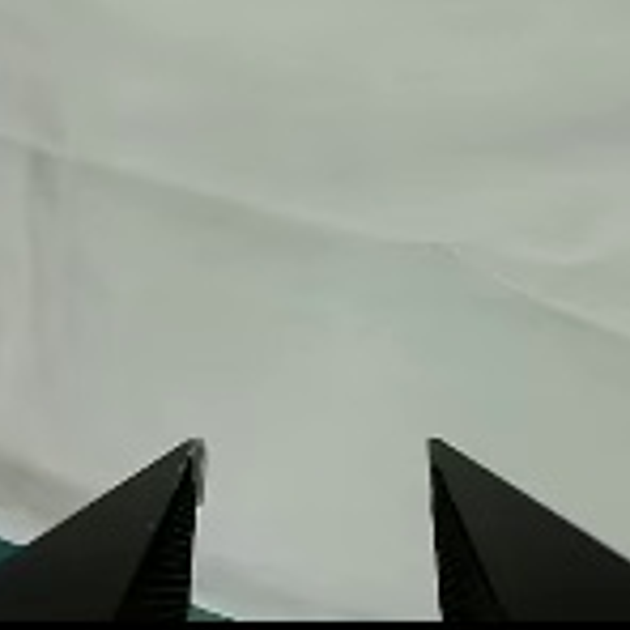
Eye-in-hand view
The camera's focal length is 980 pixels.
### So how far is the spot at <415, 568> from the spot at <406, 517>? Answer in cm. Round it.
2

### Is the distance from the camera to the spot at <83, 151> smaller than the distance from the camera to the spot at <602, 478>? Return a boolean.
false

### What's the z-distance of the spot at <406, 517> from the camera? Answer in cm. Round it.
35

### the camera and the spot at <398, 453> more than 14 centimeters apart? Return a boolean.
true

